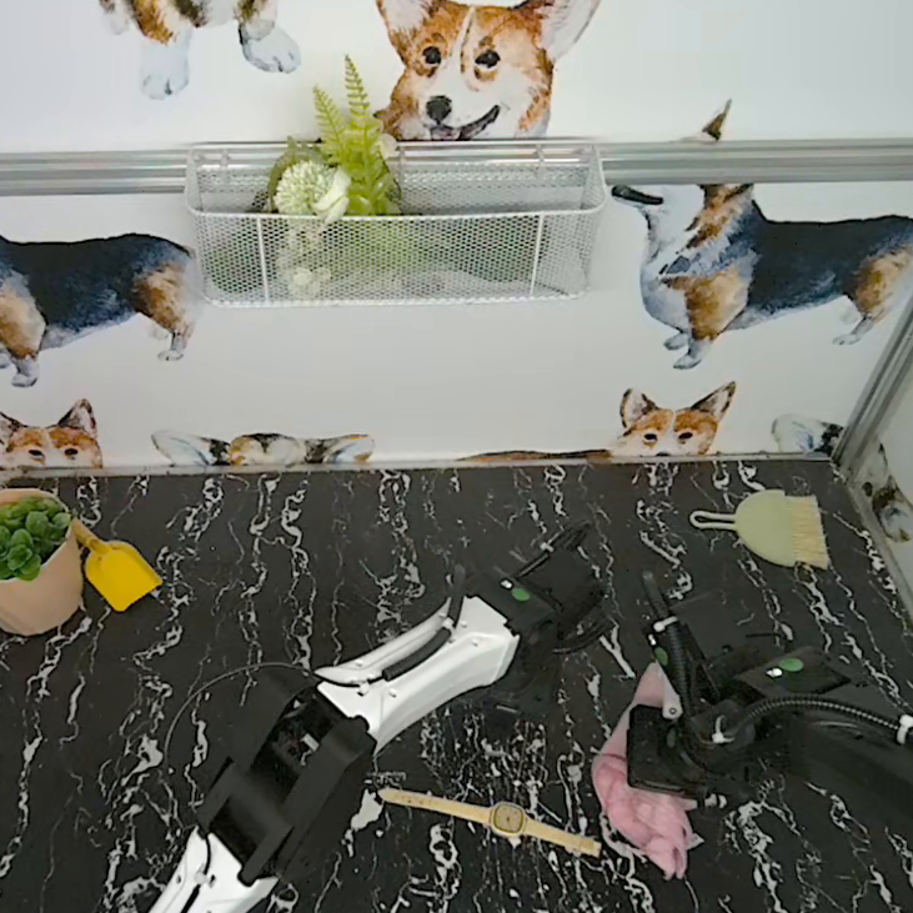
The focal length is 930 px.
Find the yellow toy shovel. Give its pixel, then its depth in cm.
(116, 568), 112.0 cm
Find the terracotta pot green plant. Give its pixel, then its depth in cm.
(19, 552), 96.7 cm
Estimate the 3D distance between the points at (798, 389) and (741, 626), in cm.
34.2
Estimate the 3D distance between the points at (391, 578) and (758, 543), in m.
0.457
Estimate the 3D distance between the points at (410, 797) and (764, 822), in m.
0.353
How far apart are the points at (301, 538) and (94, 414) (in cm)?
32.1
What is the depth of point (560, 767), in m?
0.965
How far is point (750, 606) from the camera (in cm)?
110.0
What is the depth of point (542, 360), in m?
1.155
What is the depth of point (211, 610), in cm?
110.5
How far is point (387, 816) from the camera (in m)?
0.932
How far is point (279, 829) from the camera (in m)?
0.619
